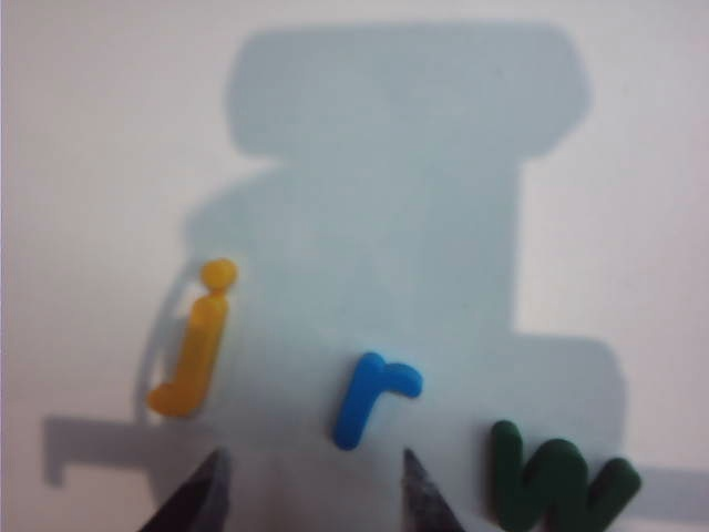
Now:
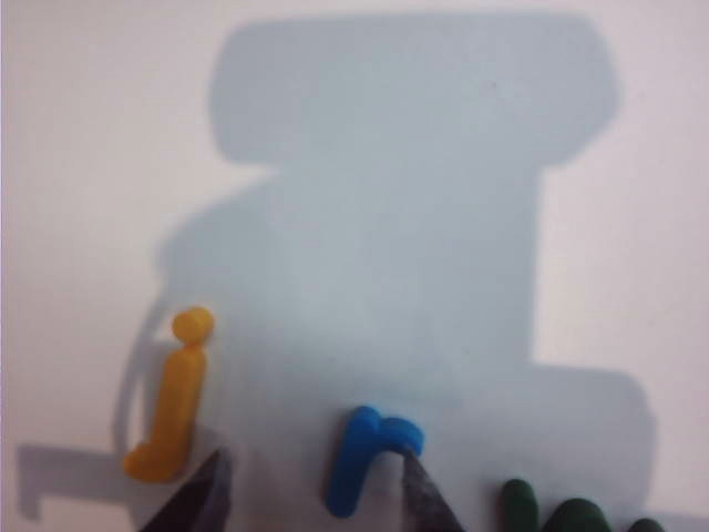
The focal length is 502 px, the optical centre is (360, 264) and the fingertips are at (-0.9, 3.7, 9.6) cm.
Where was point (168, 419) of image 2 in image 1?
[193, 359]
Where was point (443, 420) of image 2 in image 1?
[440, 366]
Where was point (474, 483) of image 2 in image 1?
[467, 423]
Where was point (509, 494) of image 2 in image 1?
[497, 434]
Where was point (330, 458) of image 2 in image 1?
[338, 395]
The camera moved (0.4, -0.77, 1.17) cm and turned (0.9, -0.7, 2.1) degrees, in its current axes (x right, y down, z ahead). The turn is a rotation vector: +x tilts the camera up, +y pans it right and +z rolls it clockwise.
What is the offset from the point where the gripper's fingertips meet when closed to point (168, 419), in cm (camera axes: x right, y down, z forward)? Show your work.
In image 1: (193, 359)
Lens distortion: small
Without the rotation = (193, 359) rotated by (-0.9, 0.7, -2.1) degrees = (203, 373)
Disparity in y = 373 − 419 = -46 px
Pixels from centre = 373 − 264 = 109 px
Depth = (focal length × move down − pixels from centre × move ahead) / disparity = (502 × (-0.77) − 109 × 1.17) / (-46) = (-386.54 − 127.53) / (-46) = -514.07 / (-46) = 11.2 cm
Right of the camera = (x − centre x) × depth / focal length = (168 − 360) × 11.2 / 502 = -4.3 cm
Down from the camera = (y − centre y) × depth / focal length = (419 − 264) × 11.2 / 502 = 3.5 cm
Offset = (right, down, depth) − fingertips = (-4.3, 3.5, 11.2) − (-0.9, 3.7, 9.6) = (-3.4, -0.2, 1.6) cm
If I closed now, would that point be between the fingertips? maybe
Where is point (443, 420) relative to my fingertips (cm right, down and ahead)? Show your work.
In image 1: (440, 366)
Lens distortion: small
Without the rotation = (440, 366) rotated by (-0.9, 0.7, -2.1) degrees = (450, 371)
Disparity in y = 371 − 420 = -49 px
Pixels from centre = 371 − 264 = 107 px
Depth = (focal length × move down − pixels from centre × move ahead) / disparity = (502 × (-0.77) − 107 × 1.17) / (-49) = (-386.54 − 125.19) / (-49) = -511.73 / (-49) = 10.4 cm
Right of the camera = (x − centre x) × depth / focal length = (443 − 360) × 10.4 / 502 = 1.7 cm
Down from the camera = (y − centre y) × depth / focal length = (420 − 264) × 10.4 / 502 = 3.2 cm
Offset = (right, down, depth) − fingertips = (1.7, 3.2, 10.4) − (-0.9, 3.7, 9.6) = (2.6, -0.5, 0.8) cm
If I closed now, would that point be between the fingertips? maybe
